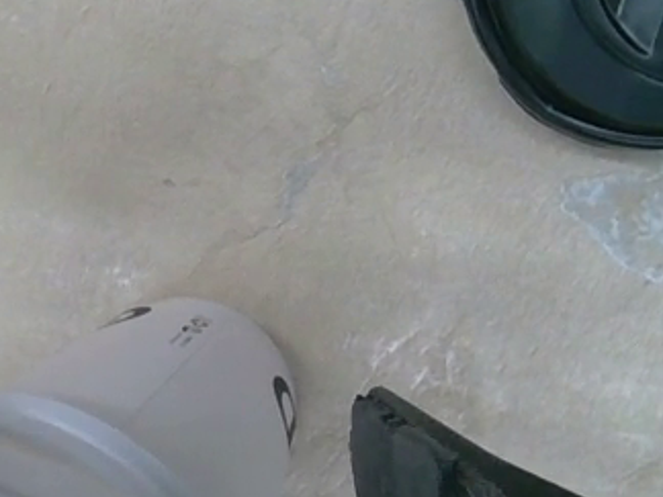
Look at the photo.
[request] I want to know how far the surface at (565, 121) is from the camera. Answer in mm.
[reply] Approximately 215 mm
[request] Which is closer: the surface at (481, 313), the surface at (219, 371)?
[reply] The surface at (219, 371)
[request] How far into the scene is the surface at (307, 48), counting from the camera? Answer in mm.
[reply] Approximately 234 mm
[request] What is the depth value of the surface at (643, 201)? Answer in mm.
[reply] Approximately 232 mm
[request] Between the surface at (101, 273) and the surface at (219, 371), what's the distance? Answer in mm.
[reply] Approximately 69 mm
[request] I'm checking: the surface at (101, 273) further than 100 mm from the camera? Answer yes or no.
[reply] Yes
